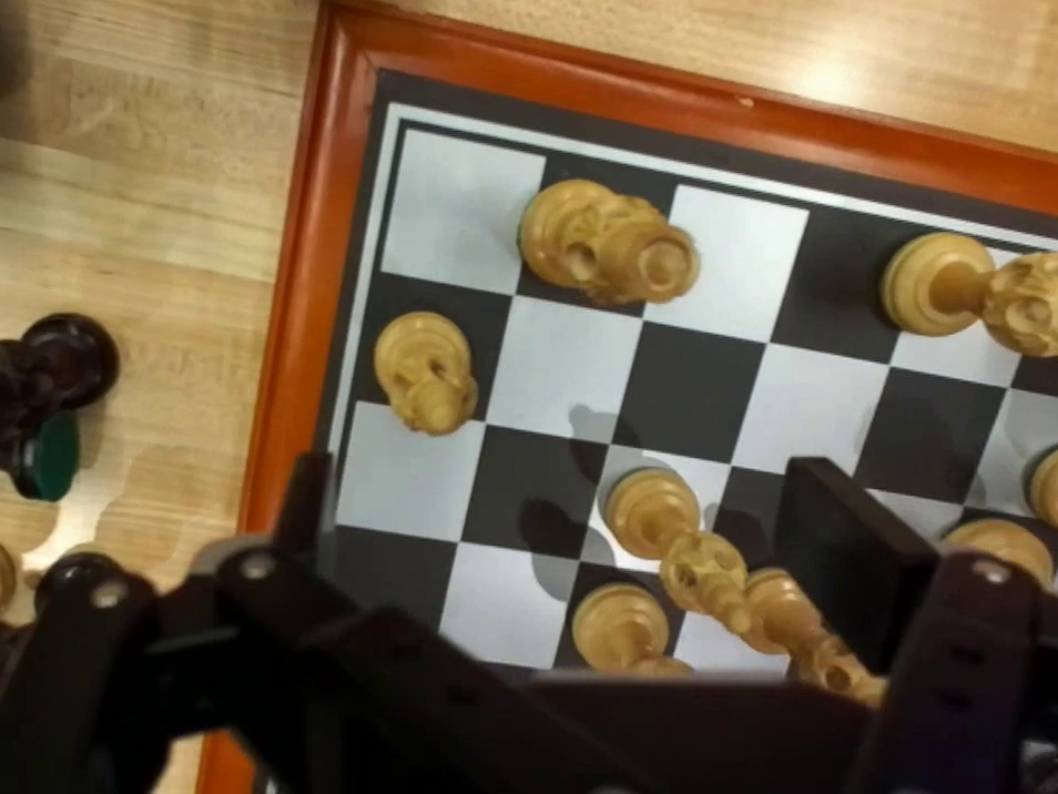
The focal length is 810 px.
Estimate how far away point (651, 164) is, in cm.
23.4
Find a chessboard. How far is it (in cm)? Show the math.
Location: (563, 362)
Opposite edges: (275, 312), (1041, 452)
Span in pixels = sqrt((1041 - 275)**2 + (452 - 312)**2) = 779 px
Real span ~ 24.5 cm
Depth = focal length * real span / span in pixels = 810 * 24.5 / 779 = 25.5 cm
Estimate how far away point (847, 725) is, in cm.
8.6
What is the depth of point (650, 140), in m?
0.233
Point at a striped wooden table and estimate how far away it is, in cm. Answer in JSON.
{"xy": [164, 228], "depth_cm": 25.2}
